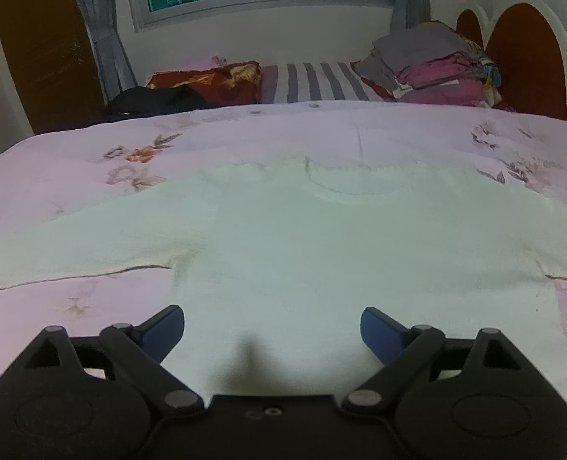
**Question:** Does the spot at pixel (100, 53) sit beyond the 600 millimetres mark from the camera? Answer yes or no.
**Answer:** Yes.

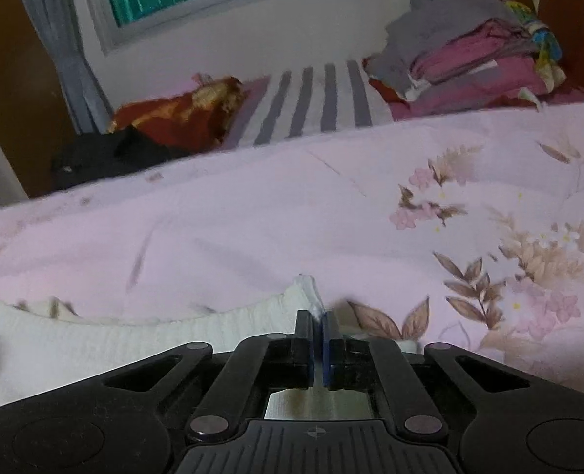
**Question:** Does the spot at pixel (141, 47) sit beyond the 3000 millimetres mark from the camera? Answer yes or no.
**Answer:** No.

